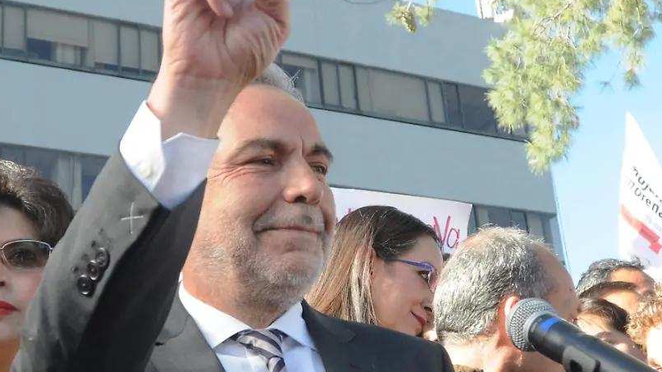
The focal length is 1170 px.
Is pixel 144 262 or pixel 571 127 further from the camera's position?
pixel 571 127

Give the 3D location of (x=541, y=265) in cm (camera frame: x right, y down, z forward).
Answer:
(67, 25, 374)

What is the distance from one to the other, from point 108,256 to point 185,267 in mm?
678

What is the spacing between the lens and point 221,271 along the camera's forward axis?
234cm

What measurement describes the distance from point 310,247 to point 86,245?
0.66 metres

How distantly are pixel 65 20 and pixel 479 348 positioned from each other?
20162 millimetres

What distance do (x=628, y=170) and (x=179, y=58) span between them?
871 centimetres

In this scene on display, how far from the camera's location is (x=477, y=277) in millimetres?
3679

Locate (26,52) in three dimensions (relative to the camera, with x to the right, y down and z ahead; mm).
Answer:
(-5733, -2520, 21951)

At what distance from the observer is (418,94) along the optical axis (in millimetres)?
26304

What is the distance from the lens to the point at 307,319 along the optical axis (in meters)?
2.47

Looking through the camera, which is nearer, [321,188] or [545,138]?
[321,188]

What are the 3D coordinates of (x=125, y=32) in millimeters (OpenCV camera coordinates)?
(-4061, -3035, 23131)

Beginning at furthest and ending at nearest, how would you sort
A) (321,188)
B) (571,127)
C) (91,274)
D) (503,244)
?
(571,127)
(503,244)
(321,188)
(91,274)

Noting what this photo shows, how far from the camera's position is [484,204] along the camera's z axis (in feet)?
86.6

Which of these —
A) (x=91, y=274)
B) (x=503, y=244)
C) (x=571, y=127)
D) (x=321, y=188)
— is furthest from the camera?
(x=571, y=127)

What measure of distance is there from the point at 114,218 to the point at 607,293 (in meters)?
4.49

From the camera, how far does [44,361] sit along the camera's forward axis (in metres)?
1.80

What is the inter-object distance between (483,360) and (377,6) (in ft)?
76.9

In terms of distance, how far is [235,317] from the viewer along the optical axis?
2.35 metres

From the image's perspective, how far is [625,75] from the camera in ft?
34.3

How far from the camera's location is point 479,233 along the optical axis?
160 inches

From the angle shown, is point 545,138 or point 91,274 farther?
point 545,138
